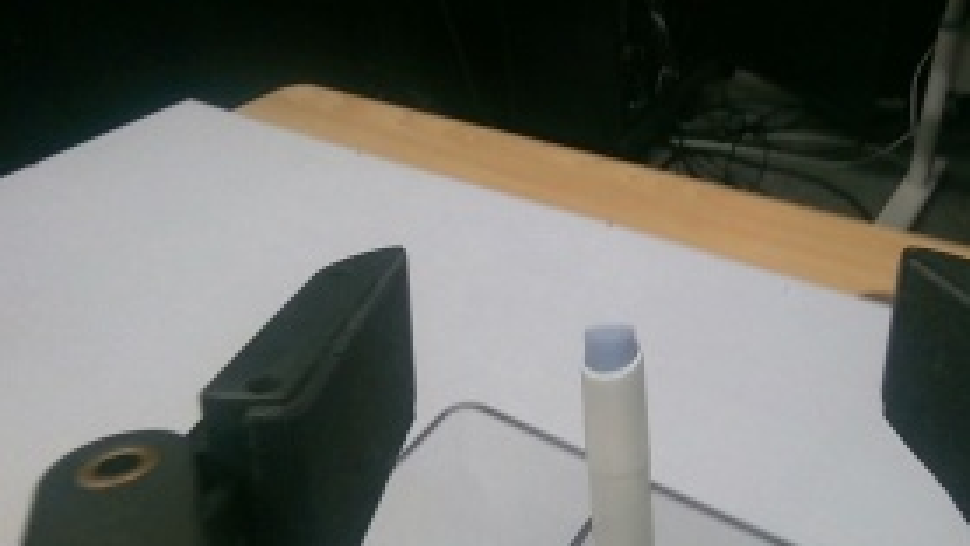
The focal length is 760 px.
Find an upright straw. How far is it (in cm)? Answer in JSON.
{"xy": [621, 526], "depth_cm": 15.1}
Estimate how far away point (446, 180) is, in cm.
48.1
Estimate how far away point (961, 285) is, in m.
0.087
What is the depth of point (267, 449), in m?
0.064
